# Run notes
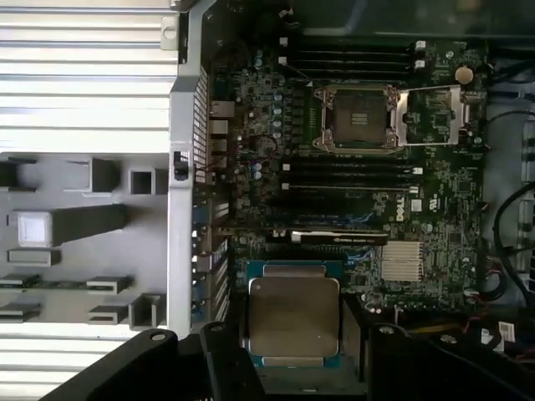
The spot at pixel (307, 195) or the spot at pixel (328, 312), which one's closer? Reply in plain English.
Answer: In this photo, of the spot at pixel (328, 312) and the spot at pixel (307, 195), the one closer to the camera is the spot at pixel (328, 312).
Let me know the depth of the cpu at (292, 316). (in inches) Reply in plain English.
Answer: Measured from the camera, the cpu at (292, 316) is 6.1 inches away.
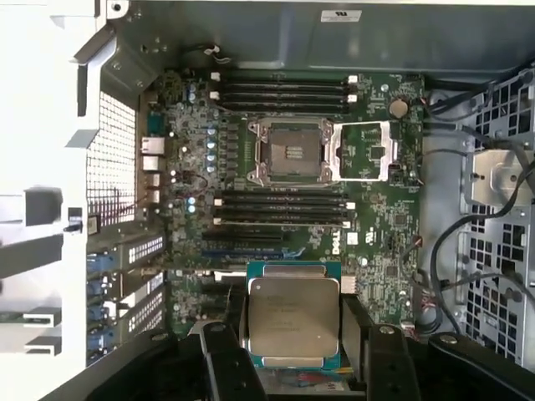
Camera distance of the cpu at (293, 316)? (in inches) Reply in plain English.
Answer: The picture puts the cpu at (293, 316) at a depth of 6.2 inches.
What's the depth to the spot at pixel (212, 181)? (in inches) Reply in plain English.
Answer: Looking through the camera, the spot at pixel (212, 181) is about 14.6 inches away.
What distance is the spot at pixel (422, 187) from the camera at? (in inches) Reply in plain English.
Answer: The range from the camera to the spot at pixel (422, 187) is 15.0 inches.
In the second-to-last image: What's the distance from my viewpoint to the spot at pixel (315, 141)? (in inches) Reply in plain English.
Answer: The spot at pixel (315, 141) sits 14.4 inches from the camera.
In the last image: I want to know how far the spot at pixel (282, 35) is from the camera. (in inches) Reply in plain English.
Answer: The picture puts the spot at pixel (282, 35) at a depth of 11.4 inches.
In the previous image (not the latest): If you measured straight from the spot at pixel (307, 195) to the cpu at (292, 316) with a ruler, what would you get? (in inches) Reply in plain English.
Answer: The spot at pixel (307, 195) and the cpu at (292, 316) are 8.9 inches apart.
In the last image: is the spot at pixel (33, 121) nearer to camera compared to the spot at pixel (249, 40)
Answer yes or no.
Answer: no
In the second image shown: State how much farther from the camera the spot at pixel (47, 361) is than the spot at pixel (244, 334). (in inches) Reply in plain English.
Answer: The spot at pixel (47, 361) is more remote from the camera than the spot at pixel (244, 334) by 10.4 inches.
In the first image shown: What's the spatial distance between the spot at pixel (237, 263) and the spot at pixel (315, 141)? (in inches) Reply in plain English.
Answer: distance from the spot at pixel (237, 263) to the spot at pixel (315, 141) is roughly 6.4 inches
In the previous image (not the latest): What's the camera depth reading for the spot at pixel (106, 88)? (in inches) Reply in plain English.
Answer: The spot at pixel (106, 88) has a depth from the camera of 15.5 inches.
